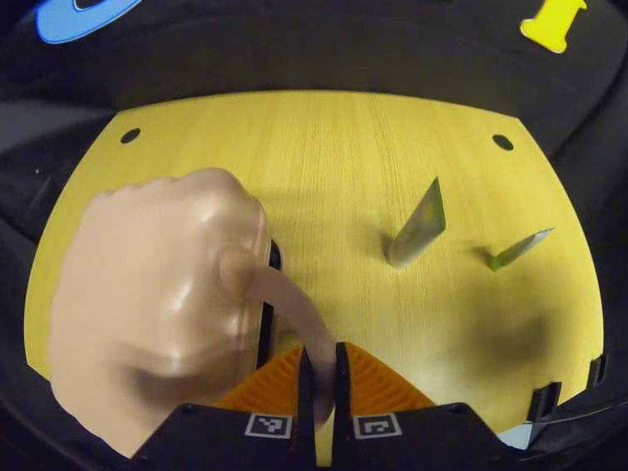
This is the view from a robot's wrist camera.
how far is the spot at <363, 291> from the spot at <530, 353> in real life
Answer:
approx 31.0 cm
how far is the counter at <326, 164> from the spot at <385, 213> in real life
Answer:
approx 12.8 cm
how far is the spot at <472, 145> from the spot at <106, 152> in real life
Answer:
approx 81.1 cm
